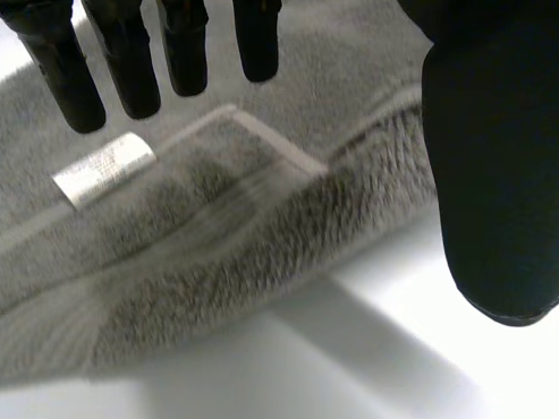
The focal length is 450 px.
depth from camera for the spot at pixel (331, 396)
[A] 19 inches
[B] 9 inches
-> B
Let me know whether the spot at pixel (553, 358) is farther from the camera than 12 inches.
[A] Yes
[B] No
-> B
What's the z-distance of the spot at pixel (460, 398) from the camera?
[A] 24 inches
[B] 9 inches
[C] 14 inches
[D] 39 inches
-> B
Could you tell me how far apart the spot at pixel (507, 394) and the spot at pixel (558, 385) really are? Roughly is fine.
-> 1 inch
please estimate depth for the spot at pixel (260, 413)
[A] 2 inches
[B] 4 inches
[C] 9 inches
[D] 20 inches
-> C
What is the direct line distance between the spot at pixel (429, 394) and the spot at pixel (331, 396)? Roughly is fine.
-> 2 inches
